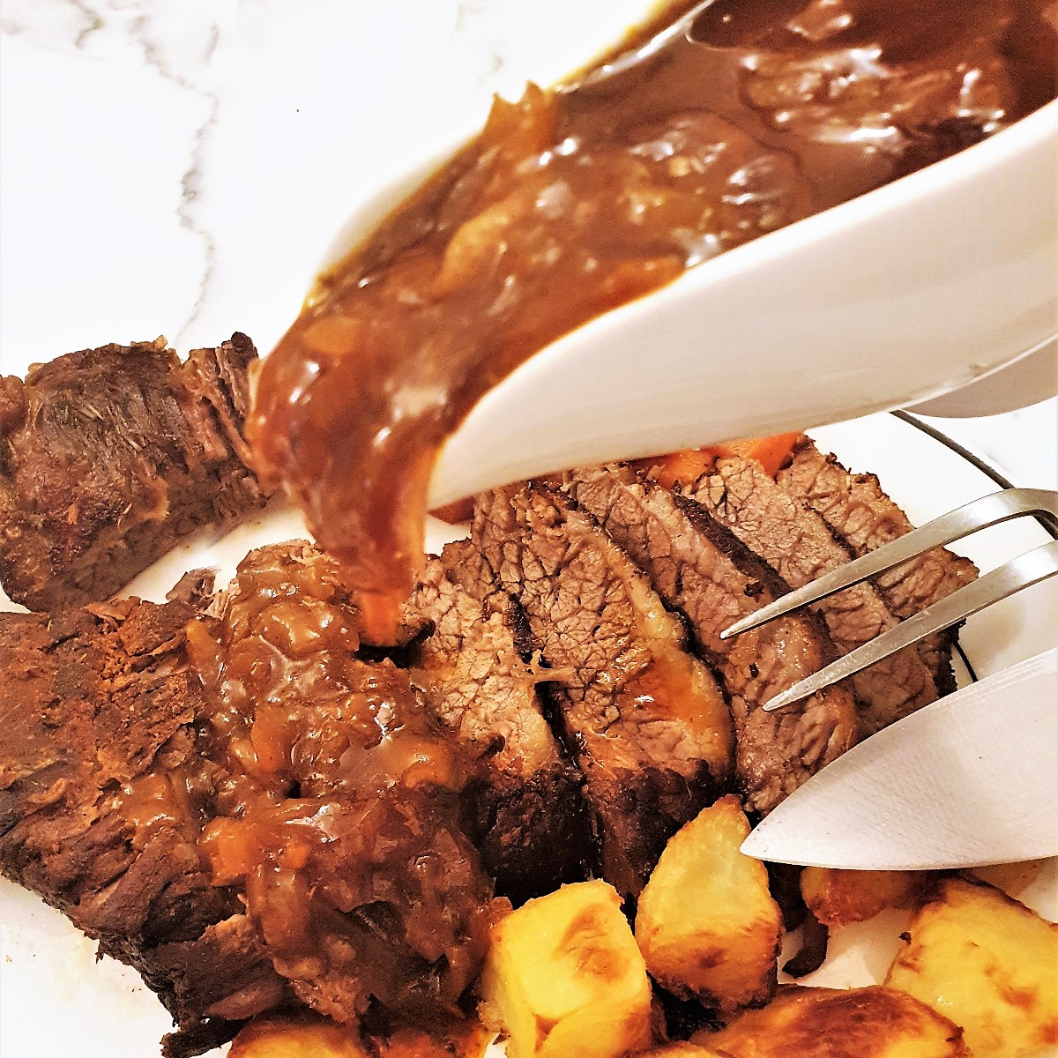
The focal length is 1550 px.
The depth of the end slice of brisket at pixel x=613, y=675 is 32 cm.
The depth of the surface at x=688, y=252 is 23 cm.
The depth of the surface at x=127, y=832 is 30 cm.
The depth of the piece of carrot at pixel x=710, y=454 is 35 cm.
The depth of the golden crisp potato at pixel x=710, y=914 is 30 cm.
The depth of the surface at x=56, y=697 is 31 cm.
